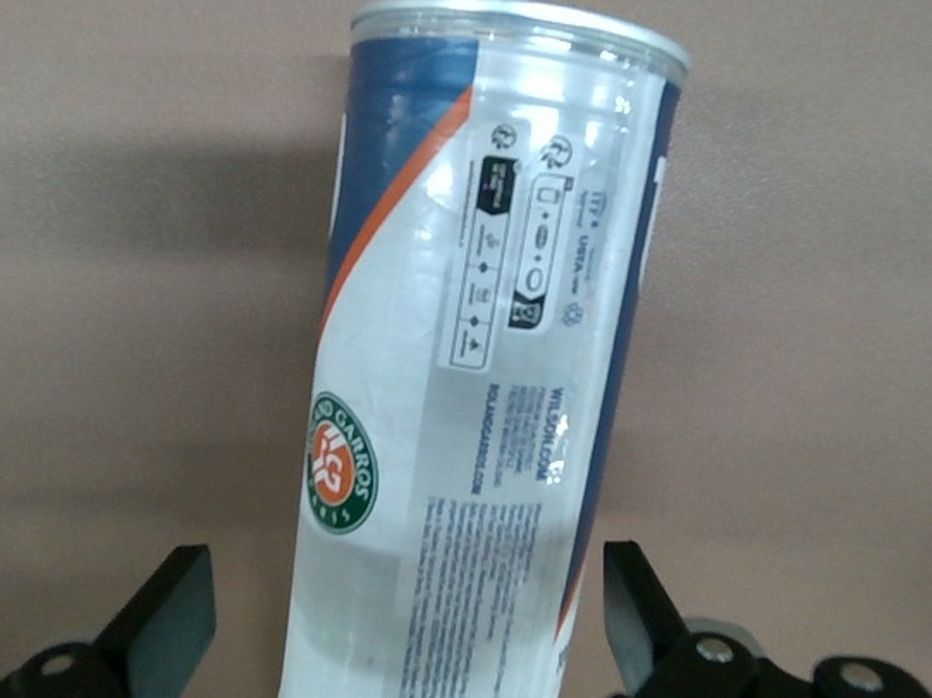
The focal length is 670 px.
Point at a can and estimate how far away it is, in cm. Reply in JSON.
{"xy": [508, 121], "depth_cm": 11.7}
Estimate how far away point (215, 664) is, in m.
0.222
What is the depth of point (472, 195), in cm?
12.0
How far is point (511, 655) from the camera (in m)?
0.142
